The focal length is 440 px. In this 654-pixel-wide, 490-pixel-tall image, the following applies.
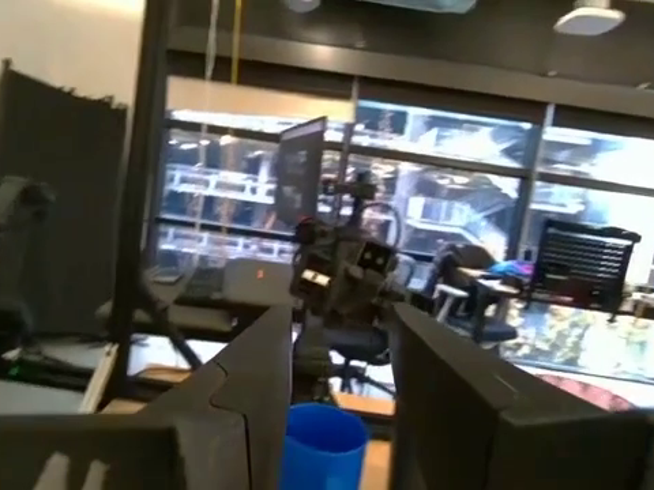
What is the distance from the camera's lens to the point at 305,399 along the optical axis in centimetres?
79.6

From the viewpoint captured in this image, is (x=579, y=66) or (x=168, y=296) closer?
(x=168, y=296)

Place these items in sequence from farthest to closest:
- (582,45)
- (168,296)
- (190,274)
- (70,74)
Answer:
(582,45)
(70,74)
(190,274)
(168,296)

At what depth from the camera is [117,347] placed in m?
0.83

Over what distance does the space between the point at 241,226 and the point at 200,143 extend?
0.85 meters

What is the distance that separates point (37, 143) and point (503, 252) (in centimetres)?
398.9

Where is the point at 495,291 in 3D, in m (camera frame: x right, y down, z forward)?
(0.981, 0.276, 2.641)

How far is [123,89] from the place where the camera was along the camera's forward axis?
3645 mm

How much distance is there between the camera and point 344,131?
164.11 inches

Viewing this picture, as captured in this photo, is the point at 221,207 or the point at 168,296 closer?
the point at 168,296

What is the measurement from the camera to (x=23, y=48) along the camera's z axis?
294.5 cm

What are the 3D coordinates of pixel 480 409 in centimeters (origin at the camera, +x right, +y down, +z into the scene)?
(2.2, 2.4, 6.4)

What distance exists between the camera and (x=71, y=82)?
3.28m

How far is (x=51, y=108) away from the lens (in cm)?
301.3

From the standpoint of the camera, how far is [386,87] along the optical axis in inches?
163.09

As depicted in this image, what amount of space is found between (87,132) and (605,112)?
4.43 meters

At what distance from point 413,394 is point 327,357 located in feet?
2.38
